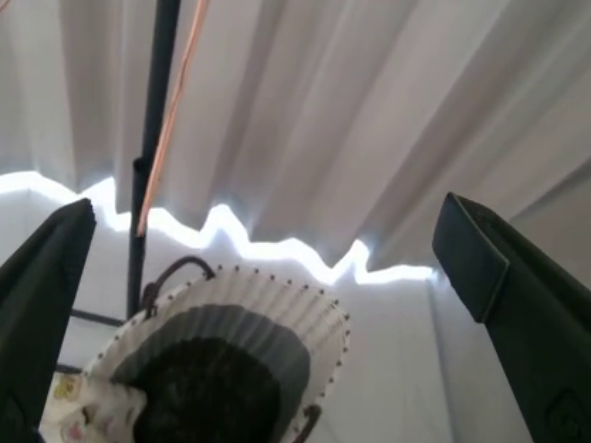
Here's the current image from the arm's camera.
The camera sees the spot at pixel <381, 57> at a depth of nine hundred twenty-three millimetres.
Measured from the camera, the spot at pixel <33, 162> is one thousand one hundred ninety millimetres away.
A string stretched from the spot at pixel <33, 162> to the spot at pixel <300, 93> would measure seven hundred sixty-nine millimetres.
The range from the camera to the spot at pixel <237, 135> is one thousand eighty-six millimetres.
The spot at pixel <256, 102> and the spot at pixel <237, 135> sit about one hundred one millimetres from each other.
